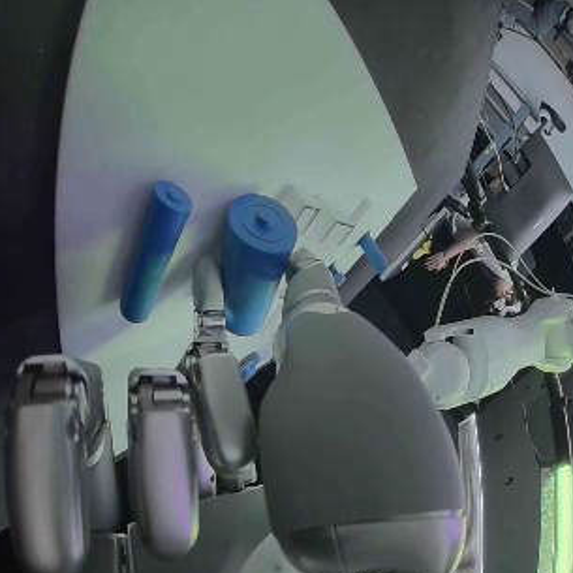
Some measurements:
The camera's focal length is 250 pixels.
### Is pixel (115,376) farther from the camera than pixel (239,237), or is it the other way around?
Pixel (115,376).

### Now determine: pixel (286,232) or pixel (412,316), which is farther from the camera?
Pixel (412,316).

### How far off is pixel (123,352) from whoever took this picture?
125 mm.

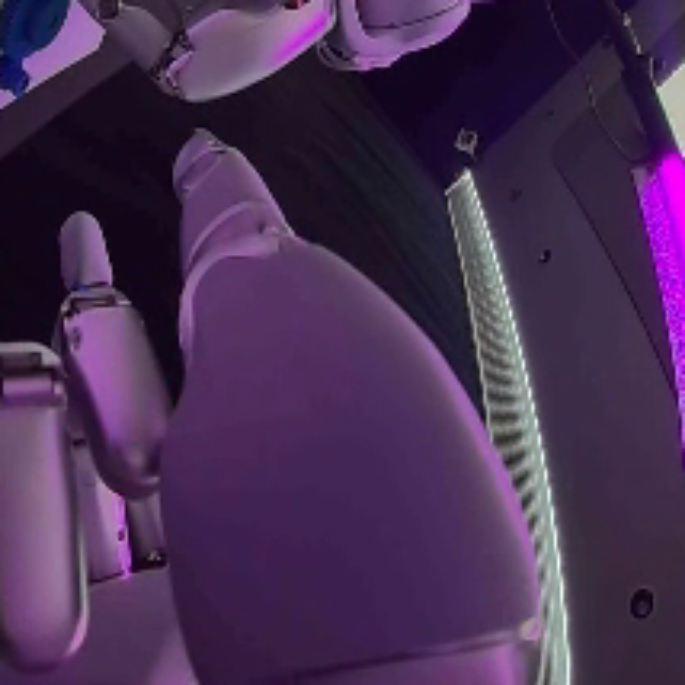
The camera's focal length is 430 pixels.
### Is pixel (555,296) farther from the camera than pixel (385,110), or is it the other way around?
Pixel (385,110).

### Now determine: pixel (350,161) or pixel (459,107), which is farther from the camera?
Pixel (459,107).

### How far off is pixel (465,113) from whoever took this picture?
3095 mm.

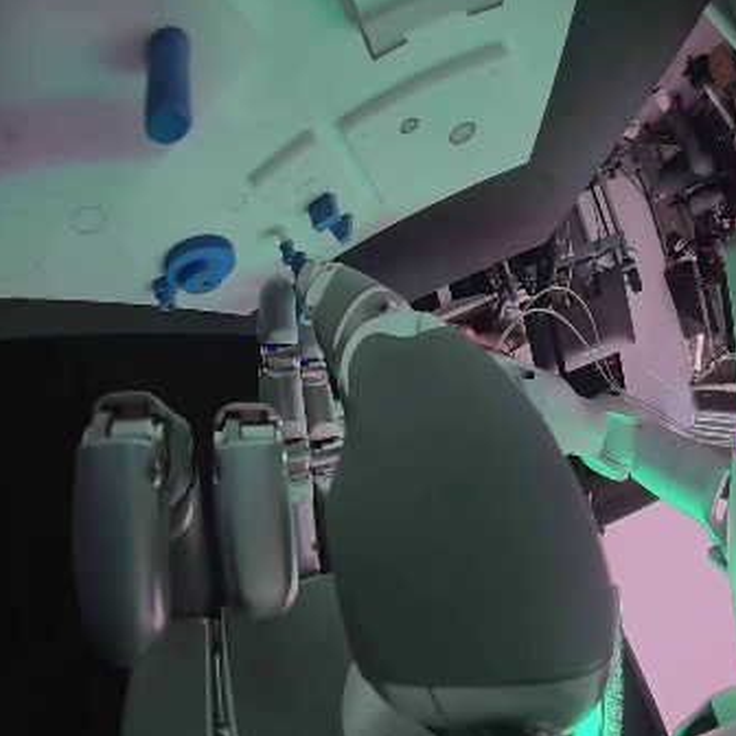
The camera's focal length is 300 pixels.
### Is pixel (610,305) farther from the camera than pixel (213,253), or is it the other way around?
Pixel (610,305).

### Now determine: pixel (410,279) or pixel (242,305), which is farther from the camera?
Pixel (410,279).

### How far off is pixel (546,217) from whoever took this picture?
464 mm.

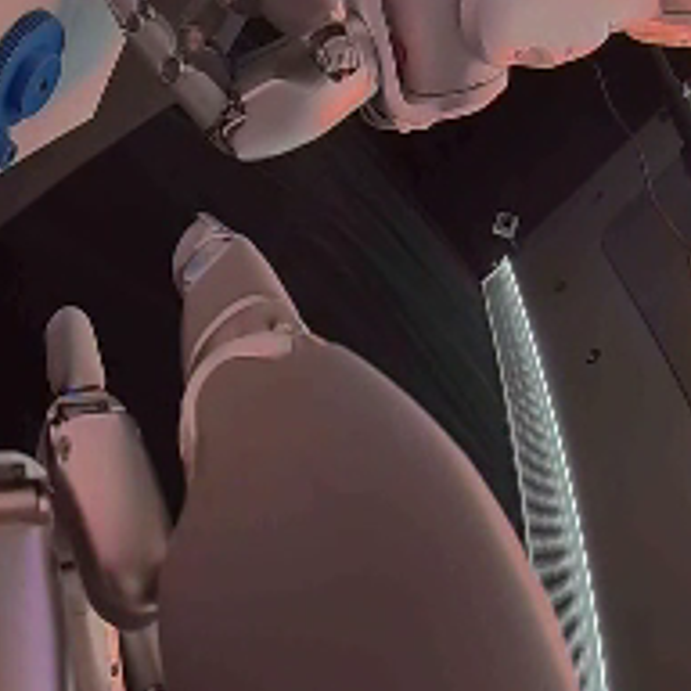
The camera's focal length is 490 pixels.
### How far off is pixel (444,286) from whoever took this picture?
2762 mm.

